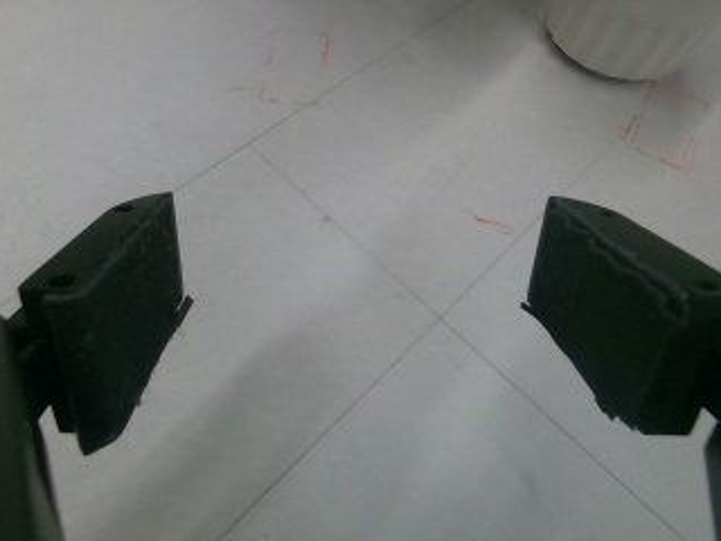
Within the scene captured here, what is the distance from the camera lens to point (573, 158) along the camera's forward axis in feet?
0.633

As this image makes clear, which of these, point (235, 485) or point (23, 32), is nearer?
point (235, 485)

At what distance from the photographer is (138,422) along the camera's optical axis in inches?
5.05

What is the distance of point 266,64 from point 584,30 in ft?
0.419

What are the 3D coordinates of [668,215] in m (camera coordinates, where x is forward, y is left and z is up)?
(0.184, -0.111, 0.020)

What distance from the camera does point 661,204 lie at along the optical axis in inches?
7.34

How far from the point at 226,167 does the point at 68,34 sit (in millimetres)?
98

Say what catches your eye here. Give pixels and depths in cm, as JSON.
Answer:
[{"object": "cup", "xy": [636, 39], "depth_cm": 19.2}]

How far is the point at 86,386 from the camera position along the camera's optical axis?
0.071m

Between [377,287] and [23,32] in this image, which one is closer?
[377,287]

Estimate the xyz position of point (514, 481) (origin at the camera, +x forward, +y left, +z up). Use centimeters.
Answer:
(13.5, -4.1, -5.7)

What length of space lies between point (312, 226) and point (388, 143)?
48 millimetres

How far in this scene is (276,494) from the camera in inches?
4.91

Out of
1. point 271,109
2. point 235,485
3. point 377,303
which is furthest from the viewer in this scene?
point 271,109

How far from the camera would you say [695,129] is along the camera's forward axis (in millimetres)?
207

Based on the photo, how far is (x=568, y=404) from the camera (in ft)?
0.483

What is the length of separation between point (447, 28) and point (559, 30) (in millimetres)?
46

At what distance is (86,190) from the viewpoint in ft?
0.526
